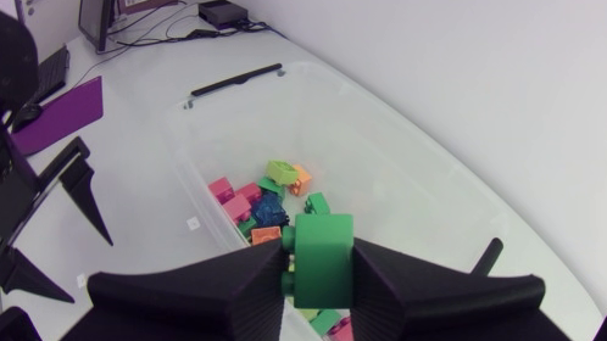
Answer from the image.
Input: How far from the camera would you say the spot at pixel (121,151) is? Tell me briefly.
Output: Roughly 43.5 centimetres from the viewpoint.
Input: How far from the camera would you say the spot at pixel (280,31) is? Tell me briefly.
Output: Roughly 81.3 centimetres from the viewpoint.
Input: How far from the camera would you say the spot at pixel (89,240) is? Tell me briefly.
Output: Roughly 31.3 centimetres from the viewpoint.
Input: How far from the camera would you say the spot at pixel (434,5) is? Tell me briefly.
Output: Roughly 39.4 centimetres from the viewpoint.
Input: How far from the camera would you say the spot at pixel (216,73) is? Tell me briefly.
Output: Roughly 62.4 centimetres from the viewpoint.
